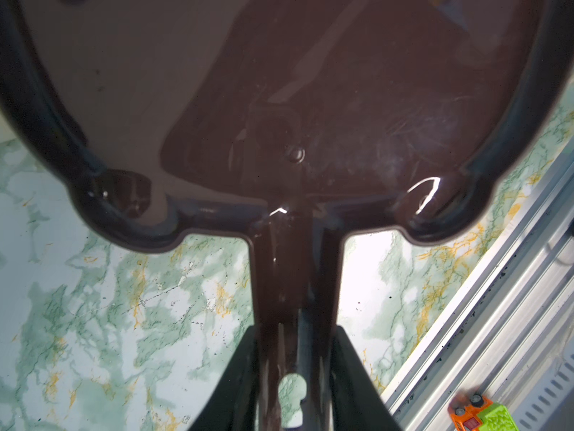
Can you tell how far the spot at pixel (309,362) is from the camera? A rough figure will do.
3 inches
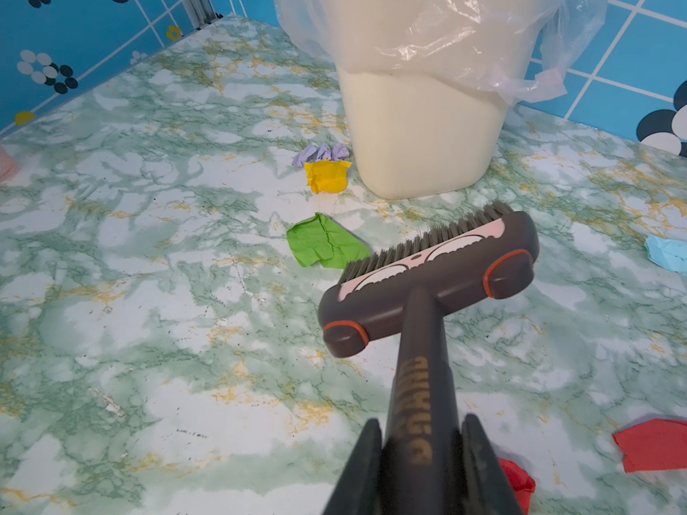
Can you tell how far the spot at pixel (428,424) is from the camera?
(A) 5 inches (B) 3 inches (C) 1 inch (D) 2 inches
B
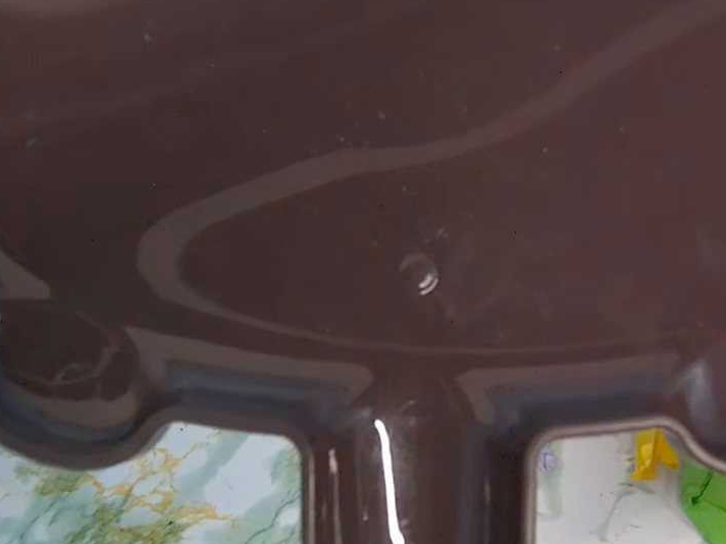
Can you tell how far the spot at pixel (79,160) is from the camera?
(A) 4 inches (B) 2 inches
A
